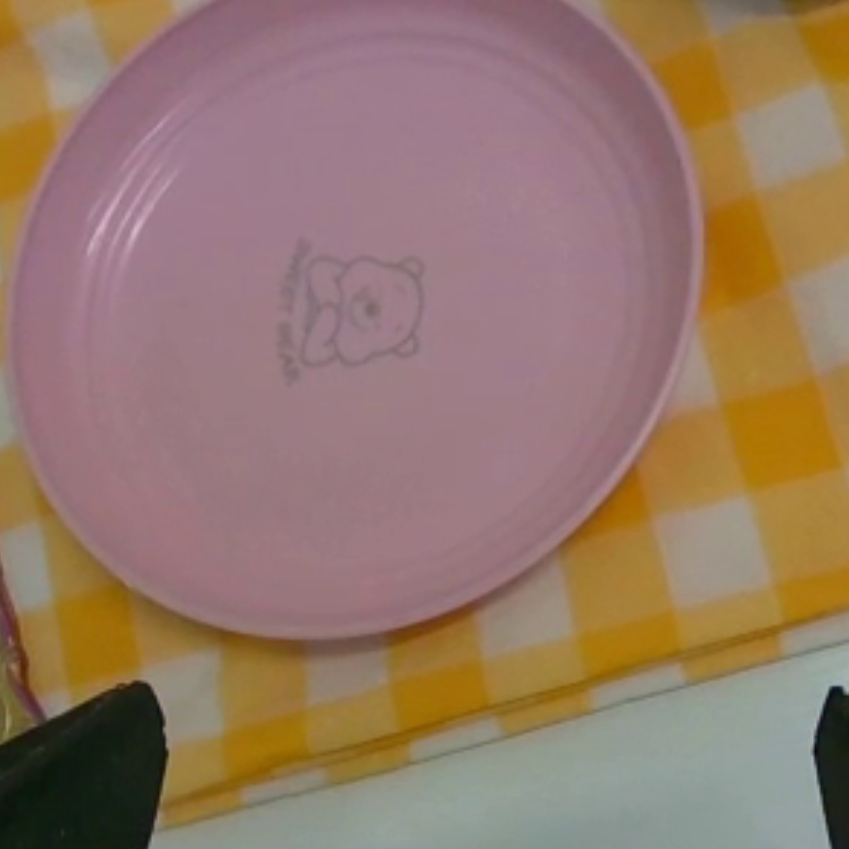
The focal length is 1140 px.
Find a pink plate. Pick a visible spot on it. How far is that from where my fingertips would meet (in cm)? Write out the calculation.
Where the fingertips would meet: pixel (485, 719), depth ≈ 14.9 cm
Pink plate: pixel (353, 289), depth ≈ 33.1 cm
Forward = object depth - fingertip depth = 33.1 - 14.9 = 18.2 cm
Right of the fingertips ≈ -4.7 cm
Down from the fingertips ≈ -10.2 cm
Distance = √(forward² + right² + down²) = √(18.2² + (-4.7)² + (-10.2)²) = 21.4 cm
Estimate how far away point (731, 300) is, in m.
0.307
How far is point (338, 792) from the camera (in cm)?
31.4
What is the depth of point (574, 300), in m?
0.315
